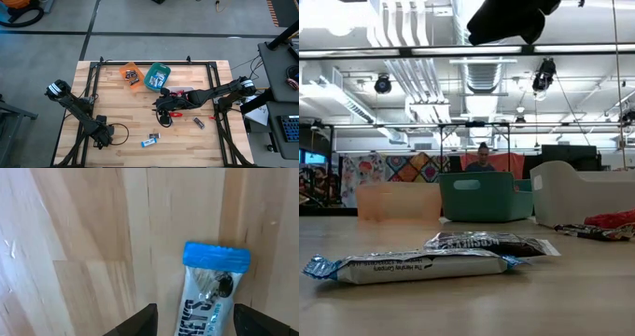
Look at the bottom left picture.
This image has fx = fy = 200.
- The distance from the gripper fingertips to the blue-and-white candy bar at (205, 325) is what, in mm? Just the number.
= 11
